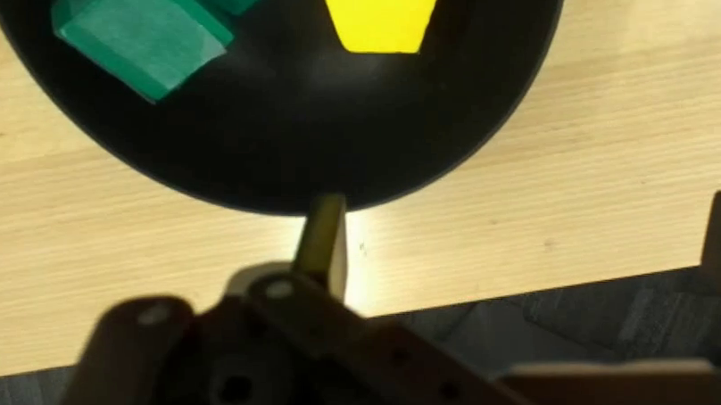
Is point <86, 185> further away from the camera than the green block seen at <142, 38>?
(A) Yes
(B) No
=> A
how far between the green block seen at <142, 38> and point <679, 37>
(A) 206 millimetres
(B) 26 millimetres
(C) 52 millimetres
(D) 104 millimetres
=> A
Do you think point <679, 37> or point <143, 223> is closer to the camera?
(A) point <143, 223>
(B) point <679, 37>
=> B
Tell me if point <261, 53> is farther away than point <383, 276>.
(A) No
(B) Yes
=> A
Depth reading at the table seen at <612, 210>?
(A) 191 millimetres
(B) 303 millimetres
=> B
Please identify which of point <136, 168> and point <523, 335> is nearest the camera.
(A) point <136, 168>
(B) point <523, 335>
=> A
Please determine how far apart point <86, 185> and the table seen at <612, 210> are.
(A) 248 millimetres
(B) 173 millimetres
=> A
